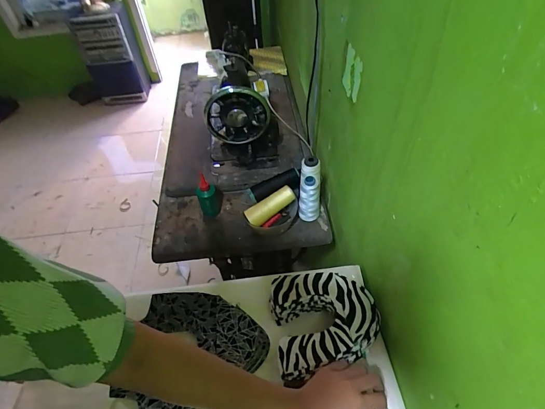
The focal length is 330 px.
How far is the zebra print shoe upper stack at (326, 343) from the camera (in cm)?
54.4
